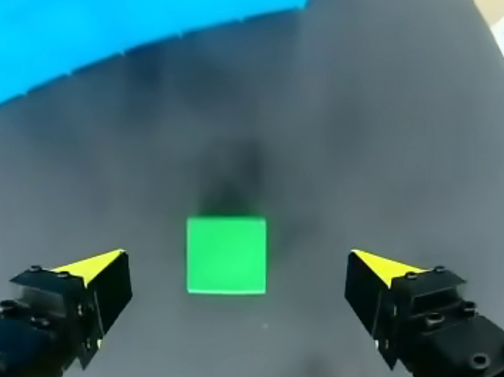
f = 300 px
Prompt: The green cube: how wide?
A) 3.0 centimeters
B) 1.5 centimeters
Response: A

